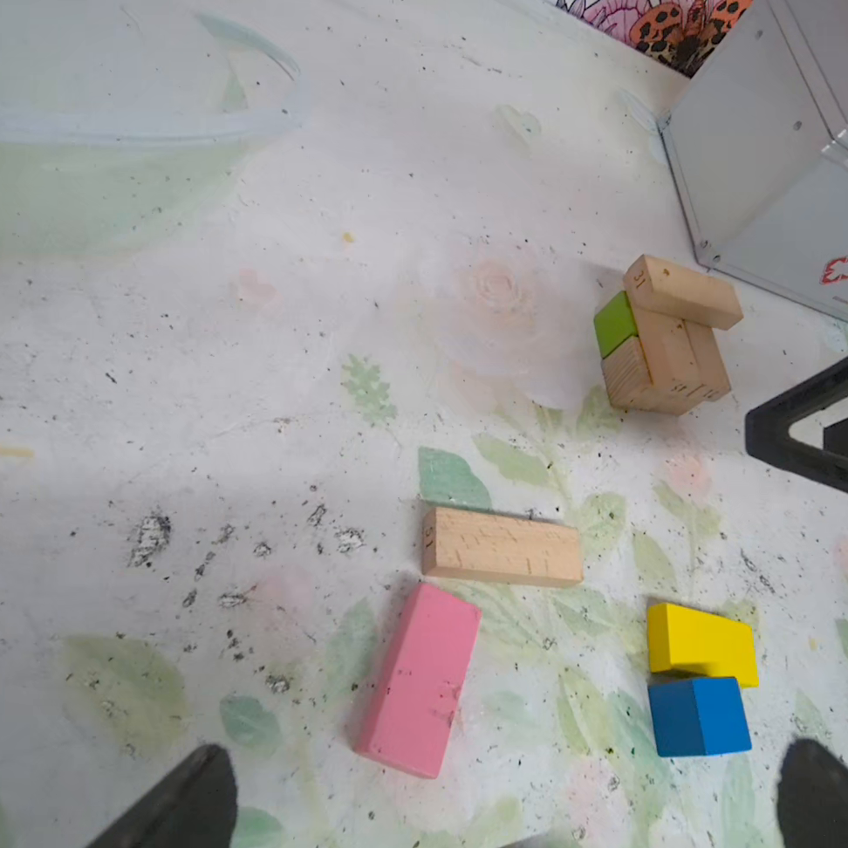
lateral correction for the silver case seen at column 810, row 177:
Right
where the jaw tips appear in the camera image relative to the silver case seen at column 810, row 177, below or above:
Below
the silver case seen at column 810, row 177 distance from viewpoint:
40.7 centimetres
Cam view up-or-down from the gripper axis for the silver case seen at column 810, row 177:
Up
